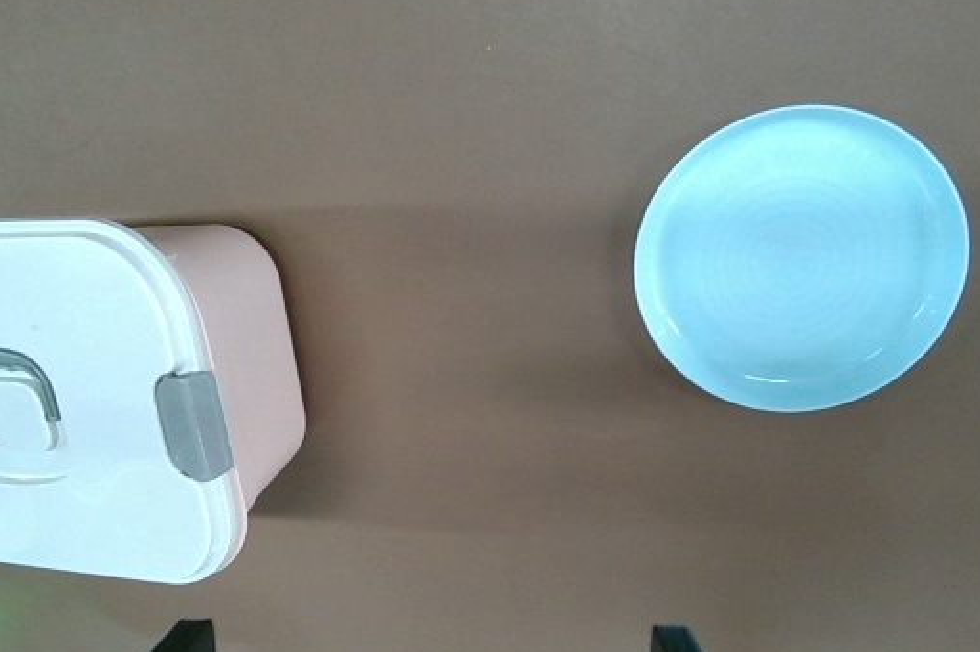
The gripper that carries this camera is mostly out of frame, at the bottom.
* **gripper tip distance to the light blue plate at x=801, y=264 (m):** 0.367
